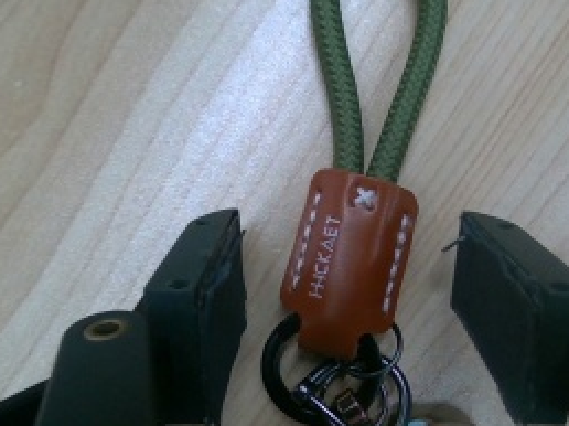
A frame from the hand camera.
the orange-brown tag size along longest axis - 0.04m
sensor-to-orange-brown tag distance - 0.10m
